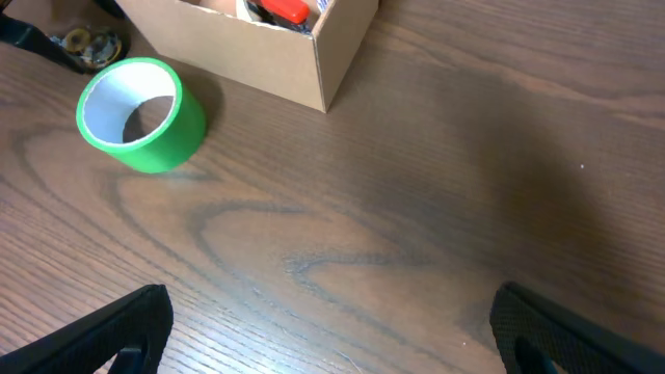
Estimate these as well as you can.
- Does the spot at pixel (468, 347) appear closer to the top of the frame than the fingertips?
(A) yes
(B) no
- (B)
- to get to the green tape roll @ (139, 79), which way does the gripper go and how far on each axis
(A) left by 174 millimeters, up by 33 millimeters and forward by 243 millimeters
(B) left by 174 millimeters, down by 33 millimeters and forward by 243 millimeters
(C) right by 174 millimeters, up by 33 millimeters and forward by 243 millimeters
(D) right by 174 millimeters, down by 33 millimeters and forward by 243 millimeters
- (A)
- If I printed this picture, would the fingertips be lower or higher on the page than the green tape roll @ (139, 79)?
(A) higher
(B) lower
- (B)
